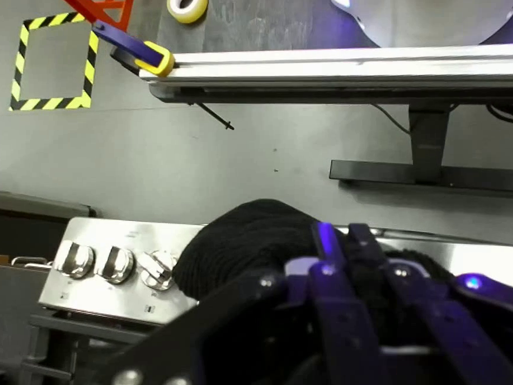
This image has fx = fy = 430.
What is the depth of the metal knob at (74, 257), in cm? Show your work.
Actual size ≈ 4.5 cm
Endpoints: (68, 276), (79, 244)
Apparent size = sqrt((79 - 68)^2 + (276 - 244)^2) = 34 px
Depth = focal length * actual size / apparent size = 430 * 4.5 / 34 = 56.9 cm
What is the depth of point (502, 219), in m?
1.298
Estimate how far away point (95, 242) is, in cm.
61.6
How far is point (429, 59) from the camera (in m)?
0.364
